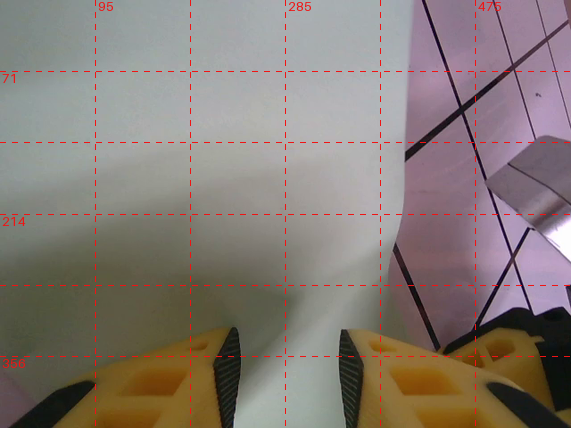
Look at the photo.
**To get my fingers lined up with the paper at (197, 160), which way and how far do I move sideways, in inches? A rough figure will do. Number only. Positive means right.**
-1

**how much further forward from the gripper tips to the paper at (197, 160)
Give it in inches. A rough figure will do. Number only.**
1

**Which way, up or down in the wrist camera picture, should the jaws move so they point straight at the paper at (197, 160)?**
up

